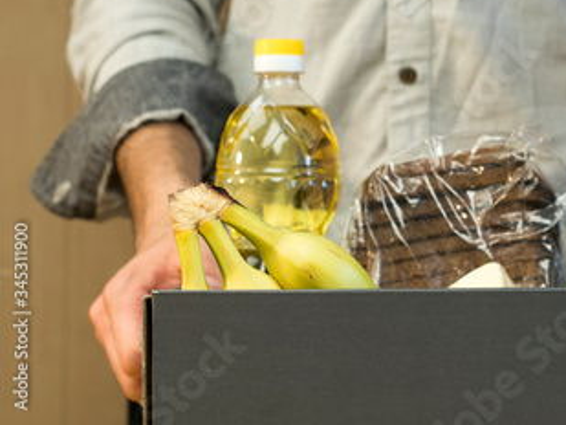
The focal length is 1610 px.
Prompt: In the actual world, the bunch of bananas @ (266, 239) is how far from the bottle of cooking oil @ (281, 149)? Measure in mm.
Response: 222 mm.

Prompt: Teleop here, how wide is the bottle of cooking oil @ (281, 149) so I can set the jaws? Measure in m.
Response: 0.081 m.

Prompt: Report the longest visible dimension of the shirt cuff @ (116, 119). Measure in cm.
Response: 16.7 cm.

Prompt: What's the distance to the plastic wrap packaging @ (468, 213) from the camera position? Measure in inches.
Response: 42.8 in.

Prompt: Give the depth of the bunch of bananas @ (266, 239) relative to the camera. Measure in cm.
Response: 88.7 cm.

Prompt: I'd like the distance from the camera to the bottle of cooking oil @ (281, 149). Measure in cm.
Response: 110.3 cm.

